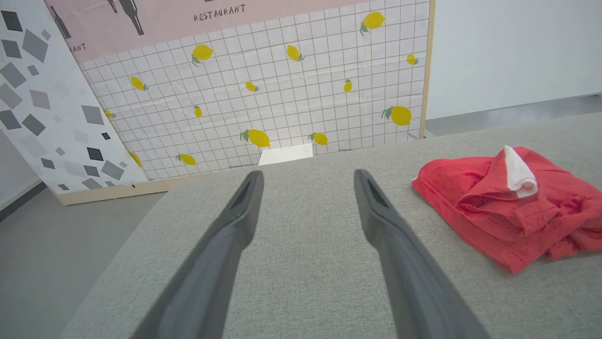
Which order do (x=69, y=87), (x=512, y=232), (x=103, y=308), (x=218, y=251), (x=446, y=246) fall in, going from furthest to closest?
(x=69, y=87) > (x=103, y=308) > (x=446, y=246) > (x=512, y=232) > (x=218, y=251)

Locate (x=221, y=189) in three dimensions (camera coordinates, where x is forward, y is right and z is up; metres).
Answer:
(0.425, -0.145, -0.053)

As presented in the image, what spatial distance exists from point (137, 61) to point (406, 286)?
1.047 meters

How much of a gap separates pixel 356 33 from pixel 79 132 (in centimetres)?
120.2

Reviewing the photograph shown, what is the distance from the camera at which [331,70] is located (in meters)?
0.840

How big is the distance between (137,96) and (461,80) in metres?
1.393

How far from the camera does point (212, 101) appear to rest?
35.20 inches

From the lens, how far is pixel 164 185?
3.642ft

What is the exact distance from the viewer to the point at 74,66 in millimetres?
811

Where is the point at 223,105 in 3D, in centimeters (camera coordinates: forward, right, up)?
(90.3, -30.2, 21.6)

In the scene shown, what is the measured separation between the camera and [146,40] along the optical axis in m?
0.777

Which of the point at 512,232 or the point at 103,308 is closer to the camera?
the point at 512,232

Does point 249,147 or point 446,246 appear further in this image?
point 249,147

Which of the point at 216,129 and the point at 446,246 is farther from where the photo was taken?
the point at 216,129

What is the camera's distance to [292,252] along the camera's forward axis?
0.886ft

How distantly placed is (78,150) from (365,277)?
4.402 feet

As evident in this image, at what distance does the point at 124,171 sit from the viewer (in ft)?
3.515

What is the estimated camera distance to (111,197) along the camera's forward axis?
116.6cm

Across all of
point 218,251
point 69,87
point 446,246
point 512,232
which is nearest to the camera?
point 218,251

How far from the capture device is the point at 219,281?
0.061 metres

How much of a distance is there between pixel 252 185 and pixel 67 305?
3.501 feet

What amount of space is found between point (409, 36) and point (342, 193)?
28.55 inches

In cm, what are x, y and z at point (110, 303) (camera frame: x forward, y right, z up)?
(26.8, -23.2, -17.6)
